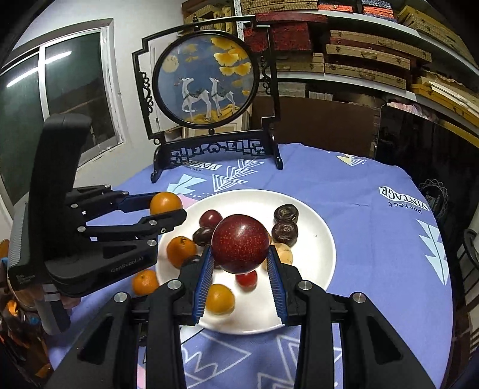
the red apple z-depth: 0.103 m.
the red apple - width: 0.035 m.
